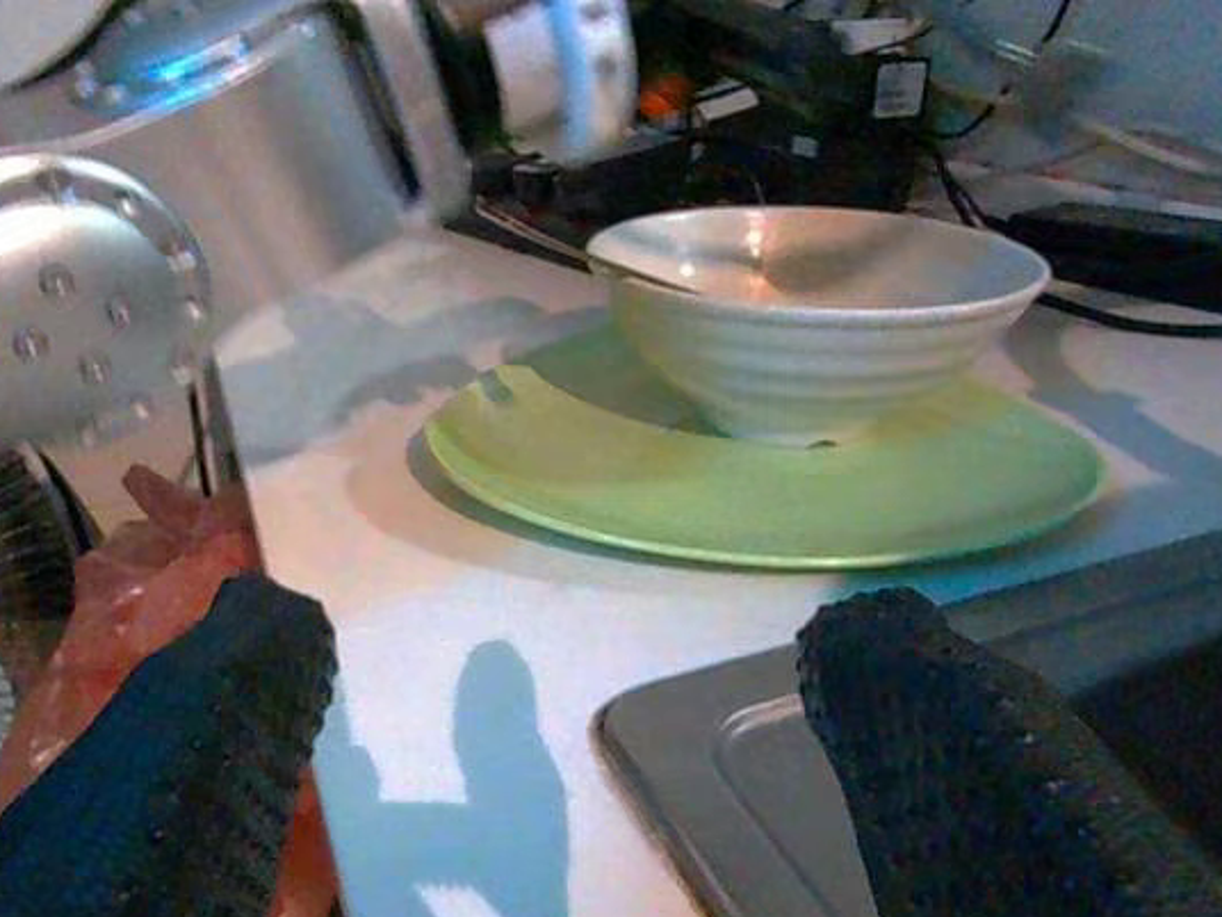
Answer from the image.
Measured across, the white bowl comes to 0.125 m.
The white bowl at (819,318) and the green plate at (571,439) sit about 0.108 m from each other.
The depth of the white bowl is 0.271 m.
